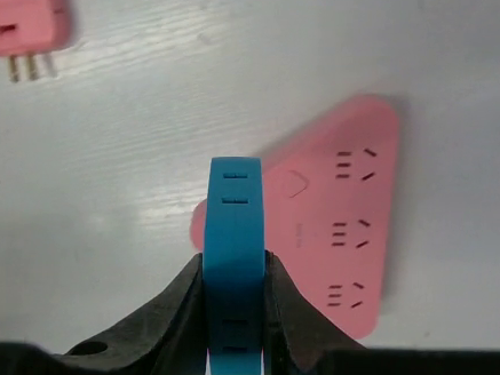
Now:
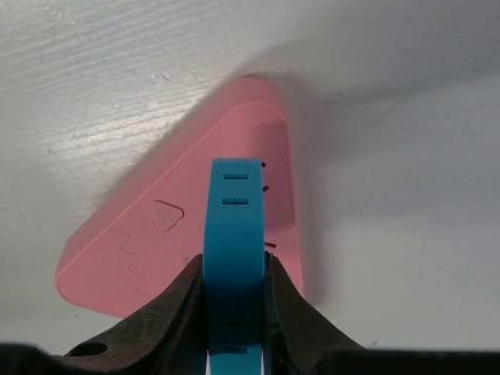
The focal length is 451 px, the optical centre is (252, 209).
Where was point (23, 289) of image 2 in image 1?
[125, 268]
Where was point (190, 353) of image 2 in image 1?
on the gripper
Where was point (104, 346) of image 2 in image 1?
on the gripper
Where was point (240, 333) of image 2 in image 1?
on the gripper
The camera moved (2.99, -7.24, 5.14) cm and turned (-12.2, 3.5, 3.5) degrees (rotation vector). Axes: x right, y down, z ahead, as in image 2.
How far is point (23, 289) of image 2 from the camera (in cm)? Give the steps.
Same point in image 1: (125, 268)
Lens distortion: small
Corrected for the turn = (125, 268) rotated by (12.2, -3.5, -3.5) degrees = (97, 180)
Disparity in y = 180 − 289 = -109 px
Pixels from centre = 180 − 209 = -29 px
Depth = (focal length × move down − pixels from centre × move ahead) / disparity = (451 × (-7.24) − (-29) × 5.14) / (-109) = (-3265.24 − (-149.06)) / (-109) = -3116.18 / (-109) = 28.6 cm
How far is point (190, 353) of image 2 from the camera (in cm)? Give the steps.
Same point in image 1: it moves with the camera, so can't triangulate
Depth by eye ≈ 7.3 cm
